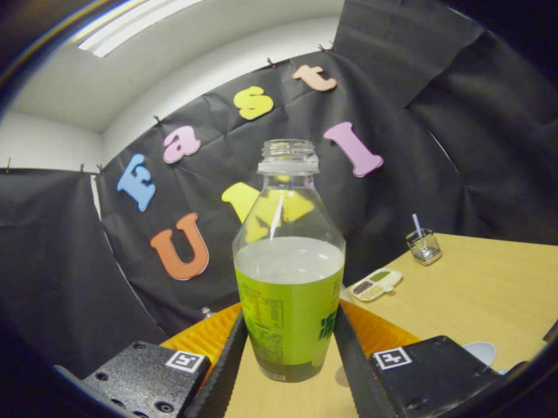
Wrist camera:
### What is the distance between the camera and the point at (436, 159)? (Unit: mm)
Around 750 mm.

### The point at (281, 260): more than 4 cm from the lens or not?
Yes.

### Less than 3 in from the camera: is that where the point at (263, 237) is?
No.

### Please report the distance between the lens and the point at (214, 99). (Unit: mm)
Around 1006 mm.

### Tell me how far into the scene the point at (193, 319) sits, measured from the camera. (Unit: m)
Around 0.819 m.

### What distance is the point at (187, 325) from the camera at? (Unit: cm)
Around 82.0 cm.

